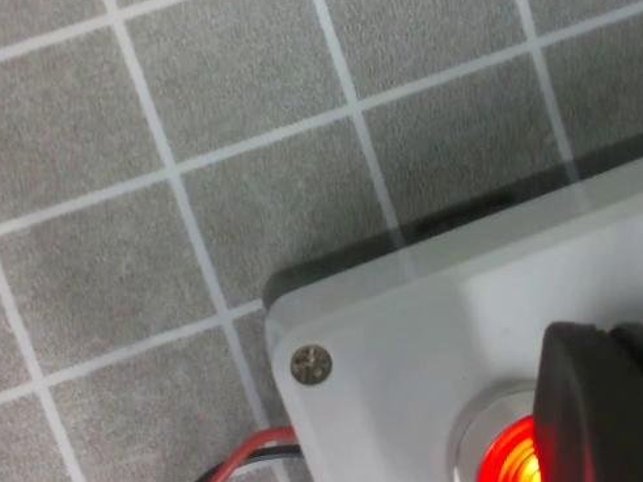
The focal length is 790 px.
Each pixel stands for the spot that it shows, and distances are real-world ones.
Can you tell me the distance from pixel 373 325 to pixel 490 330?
19mm

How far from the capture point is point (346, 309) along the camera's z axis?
0.13 metres

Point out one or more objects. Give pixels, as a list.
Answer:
- button switch (511,481)

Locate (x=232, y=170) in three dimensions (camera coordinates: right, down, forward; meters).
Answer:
(-0.021, -0.017, 0.188)

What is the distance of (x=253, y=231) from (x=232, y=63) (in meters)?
0.04

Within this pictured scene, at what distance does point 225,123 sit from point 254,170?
0.043 feet

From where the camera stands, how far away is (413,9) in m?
0.19

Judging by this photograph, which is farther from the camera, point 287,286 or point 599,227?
point 287,286

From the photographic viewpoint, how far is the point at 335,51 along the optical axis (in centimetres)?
18.7

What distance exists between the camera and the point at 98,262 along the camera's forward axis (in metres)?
0.19

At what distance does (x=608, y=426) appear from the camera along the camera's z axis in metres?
0.09

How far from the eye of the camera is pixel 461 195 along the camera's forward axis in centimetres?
19.4

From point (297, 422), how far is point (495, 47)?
106 mm

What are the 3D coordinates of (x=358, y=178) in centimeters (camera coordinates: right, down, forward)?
(0.9, -1.5, 19.1)

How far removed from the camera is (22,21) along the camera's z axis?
0.589ft

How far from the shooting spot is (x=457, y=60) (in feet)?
0.62

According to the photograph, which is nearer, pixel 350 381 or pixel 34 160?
pixel 350 381

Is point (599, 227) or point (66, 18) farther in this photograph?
point (66, 18)
